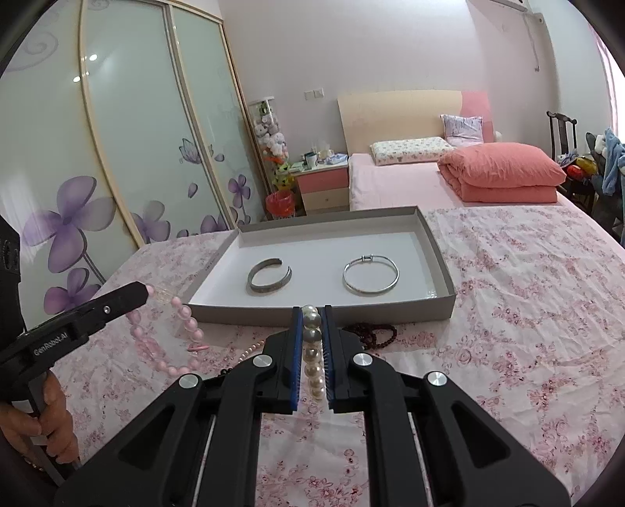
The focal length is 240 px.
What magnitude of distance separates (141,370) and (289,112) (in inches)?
92.01

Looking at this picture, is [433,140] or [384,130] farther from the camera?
[384,130]

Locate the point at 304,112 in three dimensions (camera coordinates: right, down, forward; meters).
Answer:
(-0.073, -1.329, 2.008)

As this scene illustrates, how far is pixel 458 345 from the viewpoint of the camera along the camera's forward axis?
0.615 feet

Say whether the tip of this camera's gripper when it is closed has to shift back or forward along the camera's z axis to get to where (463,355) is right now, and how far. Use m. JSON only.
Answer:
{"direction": "forward", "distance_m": 0.048}

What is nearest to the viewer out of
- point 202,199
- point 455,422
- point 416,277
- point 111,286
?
point 455,422

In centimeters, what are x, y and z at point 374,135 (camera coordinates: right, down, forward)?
(56.8, -107.2, 196.8)

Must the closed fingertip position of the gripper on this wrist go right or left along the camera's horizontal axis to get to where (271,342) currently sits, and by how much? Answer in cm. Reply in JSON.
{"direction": "left", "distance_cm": 1.8}

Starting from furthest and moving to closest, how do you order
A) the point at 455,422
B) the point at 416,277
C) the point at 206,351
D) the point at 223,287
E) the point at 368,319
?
the point at 223,287
the point at 416,277
the point at 206,351
the point at 368,319
the point at 455,422

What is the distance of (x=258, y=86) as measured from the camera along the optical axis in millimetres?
1897

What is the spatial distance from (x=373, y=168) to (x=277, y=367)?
70.20 inches

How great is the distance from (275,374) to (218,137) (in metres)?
1.963

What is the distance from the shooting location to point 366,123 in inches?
75.54

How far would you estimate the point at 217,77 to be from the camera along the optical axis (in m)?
1.563

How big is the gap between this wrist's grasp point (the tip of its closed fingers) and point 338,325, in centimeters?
12.4

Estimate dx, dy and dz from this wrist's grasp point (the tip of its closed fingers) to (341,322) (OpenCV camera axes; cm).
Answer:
(2.9, 3.4, 10.9)

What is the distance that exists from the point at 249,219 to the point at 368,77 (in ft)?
5.637

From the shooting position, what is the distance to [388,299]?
0.261 metres

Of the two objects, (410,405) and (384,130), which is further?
(384,130)

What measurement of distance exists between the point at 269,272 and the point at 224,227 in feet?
4.942

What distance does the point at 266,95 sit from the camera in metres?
1.943

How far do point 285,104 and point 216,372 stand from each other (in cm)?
234.8

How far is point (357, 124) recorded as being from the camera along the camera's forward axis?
1942 mm

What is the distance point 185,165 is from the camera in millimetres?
1319

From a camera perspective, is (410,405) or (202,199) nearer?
(410,405)

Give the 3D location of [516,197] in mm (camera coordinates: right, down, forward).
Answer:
(1043, -282, 878)

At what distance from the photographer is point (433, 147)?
1.590 m
